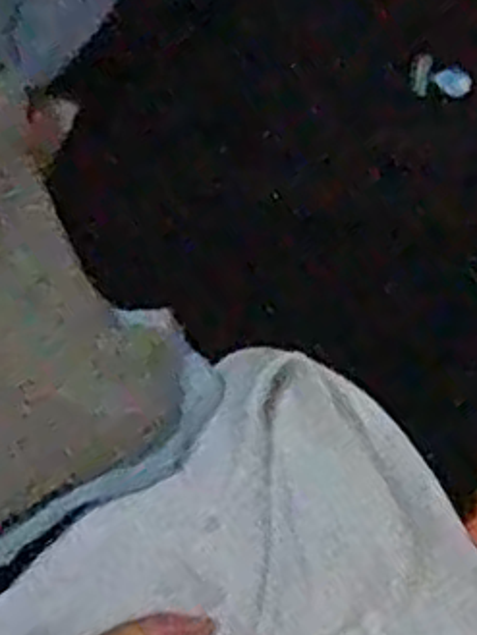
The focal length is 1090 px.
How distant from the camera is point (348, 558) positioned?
1.642 ft

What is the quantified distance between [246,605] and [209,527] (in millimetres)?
37

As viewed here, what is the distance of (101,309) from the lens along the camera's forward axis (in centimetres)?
52.9

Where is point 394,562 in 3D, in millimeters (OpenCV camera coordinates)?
(71, 111, 502)

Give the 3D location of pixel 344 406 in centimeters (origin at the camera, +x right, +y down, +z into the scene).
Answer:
(5.1, 4.2, 52.0)

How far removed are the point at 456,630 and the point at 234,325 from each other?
0.579ft

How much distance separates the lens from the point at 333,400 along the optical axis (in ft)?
1.704

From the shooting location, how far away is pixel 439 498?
51.5cm

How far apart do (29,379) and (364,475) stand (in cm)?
16.1

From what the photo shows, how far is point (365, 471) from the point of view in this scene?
20.22 inches

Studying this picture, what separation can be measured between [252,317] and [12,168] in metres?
0.140

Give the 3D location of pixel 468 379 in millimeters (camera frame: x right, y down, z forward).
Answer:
(120, 32, 565)

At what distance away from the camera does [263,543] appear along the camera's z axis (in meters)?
0.502

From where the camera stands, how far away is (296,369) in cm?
51.5

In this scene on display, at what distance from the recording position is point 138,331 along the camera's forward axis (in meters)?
0.529

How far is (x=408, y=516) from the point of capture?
0.511 metres
